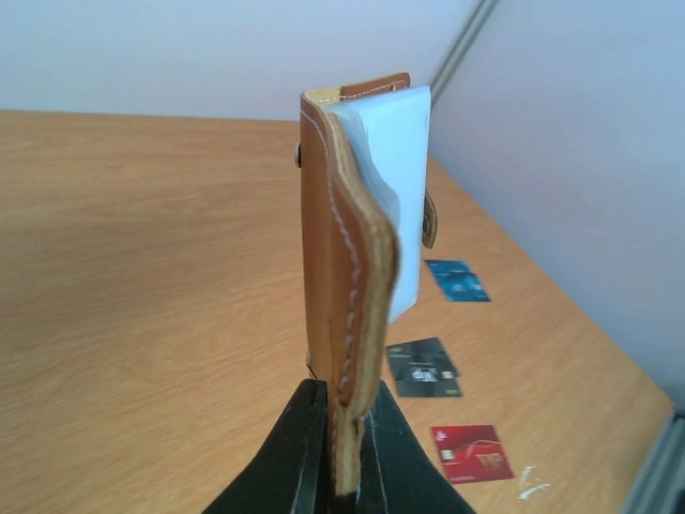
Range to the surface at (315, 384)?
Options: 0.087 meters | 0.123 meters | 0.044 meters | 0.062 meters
0.087 meters
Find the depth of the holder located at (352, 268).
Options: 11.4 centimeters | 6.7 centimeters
6.7 centimeters
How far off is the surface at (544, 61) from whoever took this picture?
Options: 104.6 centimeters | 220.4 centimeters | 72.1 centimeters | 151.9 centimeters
72.1 centimeters
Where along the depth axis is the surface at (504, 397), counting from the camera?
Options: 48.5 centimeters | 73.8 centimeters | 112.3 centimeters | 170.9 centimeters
48.5 centimeters
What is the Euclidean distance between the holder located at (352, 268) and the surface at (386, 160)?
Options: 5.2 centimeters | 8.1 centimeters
8.1 centimeters
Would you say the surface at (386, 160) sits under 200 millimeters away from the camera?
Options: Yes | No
Yes
